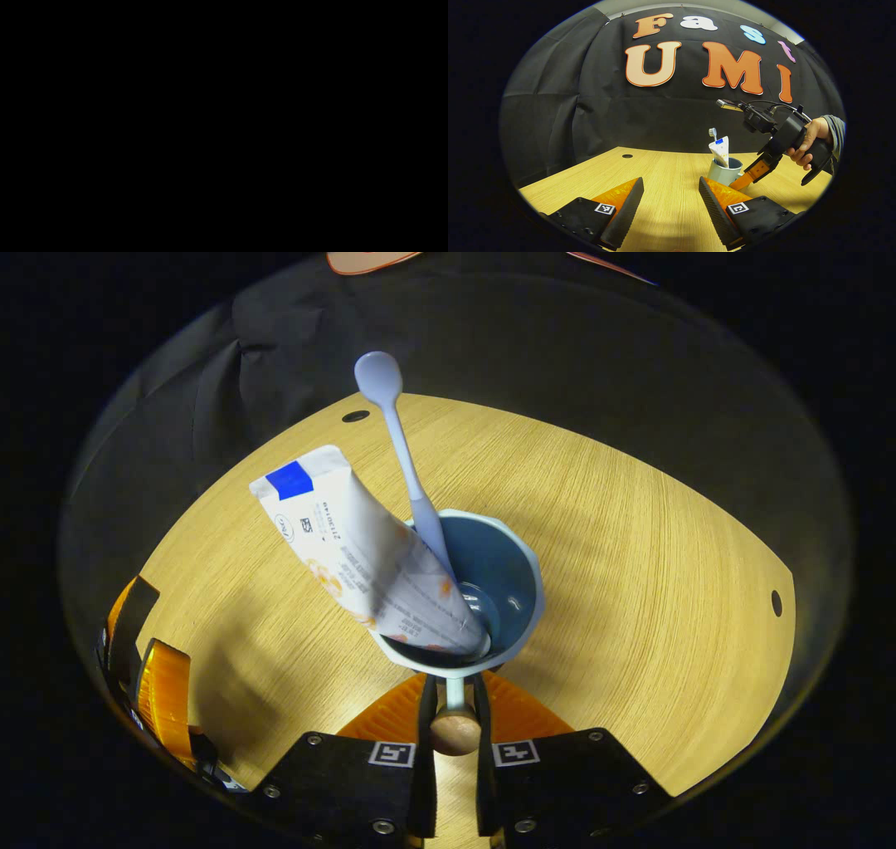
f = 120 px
the cup at (722, 173) distance from lens	24.8cm
the wooden desktop at (663, 169) depth estimate	42.8cm
the surface at (609, 111) camera depth	59.1cm
